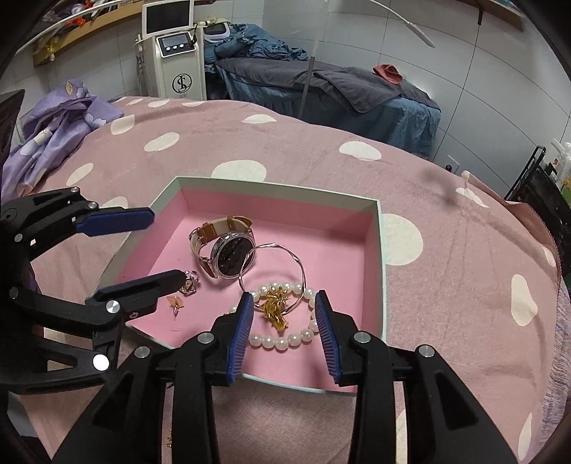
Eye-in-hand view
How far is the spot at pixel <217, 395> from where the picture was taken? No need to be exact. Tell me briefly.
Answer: Maybe 0.12 metres.
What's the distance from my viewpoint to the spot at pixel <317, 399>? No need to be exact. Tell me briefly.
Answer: That's 0.12 metres.
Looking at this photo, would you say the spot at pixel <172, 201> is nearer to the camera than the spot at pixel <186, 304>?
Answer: no
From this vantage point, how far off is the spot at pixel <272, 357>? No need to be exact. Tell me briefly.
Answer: The camera is 0.14 metres from the spot at pixel <272, 357>.
